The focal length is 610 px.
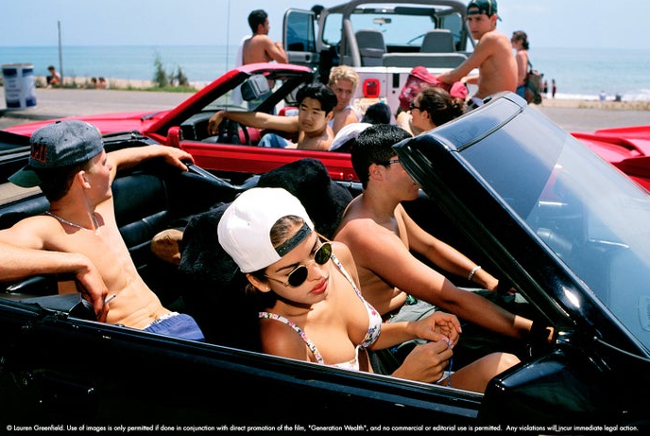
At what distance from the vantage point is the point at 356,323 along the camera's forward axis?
80.7 inches

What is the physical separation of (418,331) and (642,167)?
2935mm

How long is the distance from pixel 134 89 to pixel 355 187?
23.5 m

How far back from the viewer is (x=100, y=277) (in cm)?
226

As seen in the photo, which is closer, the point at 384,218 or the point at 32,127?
the point at 384,218

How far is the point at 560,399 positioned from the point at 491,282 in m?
1.50

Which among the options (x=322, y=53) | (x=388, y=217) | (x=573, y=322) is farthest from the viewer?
(x=322, y=53)

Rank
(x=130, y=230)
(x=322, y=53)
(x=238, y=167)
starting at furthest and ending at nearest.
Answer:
(x=322, y=53) > (x=238, y=167) > (x=130, y=230)

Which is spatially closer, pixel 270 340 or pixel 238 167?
pixel 270 340

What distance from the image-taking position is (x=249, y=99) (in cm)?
472

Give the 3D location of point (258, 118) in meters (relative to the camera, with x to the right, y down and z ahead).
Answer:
(-0.53, -0.79, 4.86)

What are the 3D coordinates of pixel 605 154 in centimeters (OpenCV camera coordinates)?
(202, -46, 442)

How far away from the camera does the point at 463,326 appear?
255cm

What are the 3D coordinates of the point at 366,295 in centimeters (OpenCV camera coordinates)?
(17, 32, 251)

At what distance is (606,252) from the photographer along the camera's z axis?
1747 mm

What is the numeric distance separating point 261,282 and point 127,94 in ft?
74.3

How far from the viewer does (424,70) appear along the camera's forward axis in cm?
552

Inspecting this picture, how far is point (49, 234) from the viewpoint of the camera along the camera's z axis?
235cm

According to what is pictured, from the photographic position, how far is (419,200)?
10.9 feet

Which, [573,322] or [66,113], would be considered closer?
[573,322]

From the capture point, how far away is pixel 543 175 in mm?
1896

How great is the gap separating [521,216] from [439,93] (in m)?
2.58

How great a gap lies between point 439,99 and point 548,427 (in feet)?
9.67
